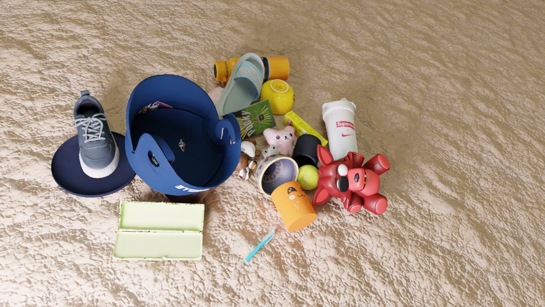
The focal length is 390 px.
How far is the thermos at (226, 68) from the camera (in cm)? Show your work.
Opposite edges: (213, 72), (289, 65)
Actual size parallel to the image plane ≈ 24.0 cm
Apparent size = √((289 − 213)² + (72 − 65)²) = 76 px
Distance = focal length × actual size / apparent size = 390 × 24.0 / 76 = 123.2 cm
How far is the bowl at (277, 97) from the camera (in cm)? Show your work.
Opposite edges: (277, 79), (277, 115)
Actual size parallel to the image plane ≈ 10.9 cm
Apparent size = 115 − 79 = 36 px
Distance = focal length × actual size / apparent size = 390 × 10.9 / 36 = 118.1 cm
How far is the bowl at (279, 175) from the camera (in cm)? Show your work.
Opposite edges: (257, 186), (296, 163)
Actual size parallel to the image plane ≈ 11.5 cm
Apparent size = √((296 − 257)² + (186 − 163)²) = 45 px
Distance = focal length × actual size / apparent size = 390 × 11.5 / 45 = 99.7 cm
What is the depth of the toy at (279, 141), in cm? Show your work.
Opposite edges: (264, 136), (295, 136)
Actual size parallel to the image plane ≈ 8.8 cm
Apparent size = 295 − 264 = 31 px
Distance = focal length × actual size / apparent size = 390 × 8.8 / 31 = 110.7 cm
